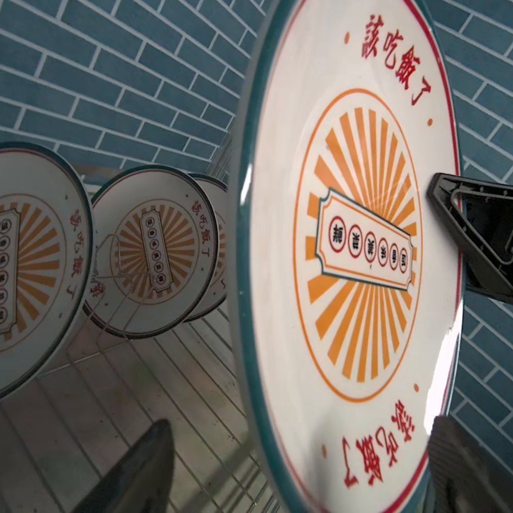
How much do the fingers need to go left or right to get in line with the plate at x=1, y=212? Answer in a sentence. The left-right offset of the plate at x=1, y=212 with respect to the end effector is 23.2 centimetres to the left.
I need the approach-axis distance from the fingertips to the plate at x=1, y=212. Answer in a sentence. In the pointing direction, the distance still to close between the jaws and the plate at x=1, y=212 is 19.3 centimetres.
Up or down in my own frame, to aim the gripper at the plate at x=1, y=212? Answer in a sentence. In the gripper's own frame, pointing straight at the plate at x=1, y=212 requires the gripper to move down.
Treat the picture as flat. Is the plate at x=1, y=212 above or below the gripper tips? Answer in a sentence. In the picture, the plate at x=1, y=212 is above the gripper tips.
